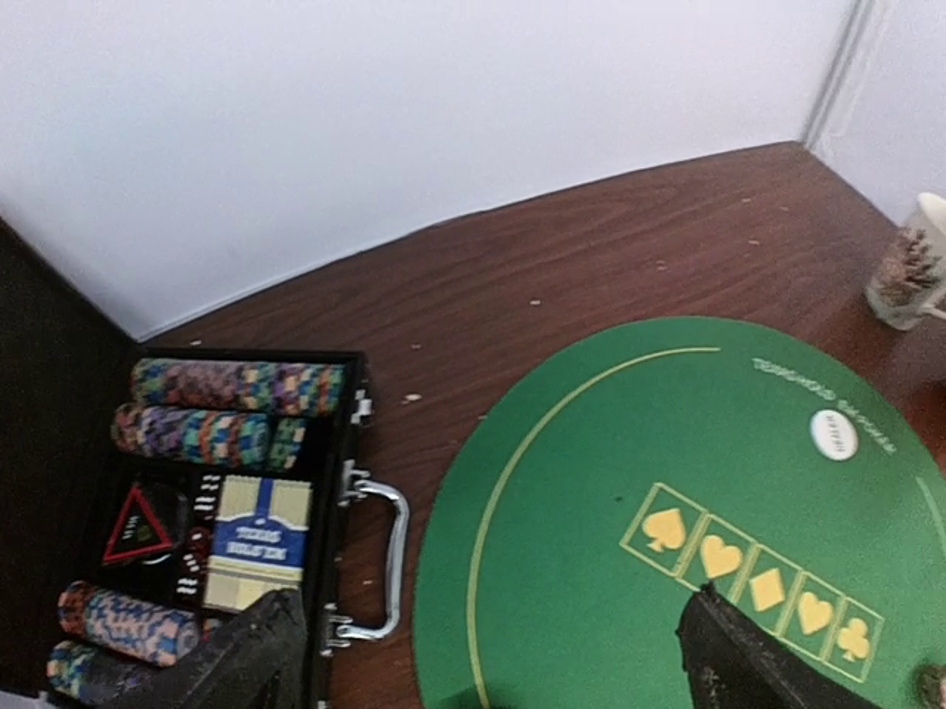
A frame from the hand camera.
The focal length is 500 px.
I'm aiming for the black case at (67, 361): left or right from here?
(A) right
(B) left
(B) left
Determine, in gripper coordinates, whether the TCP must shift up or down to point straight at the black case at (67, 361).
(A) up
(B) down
(B) down
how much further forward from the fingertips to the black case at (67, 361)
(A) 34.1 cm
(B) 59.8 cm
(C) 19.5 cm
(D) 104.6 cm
(C) 19.5 cm
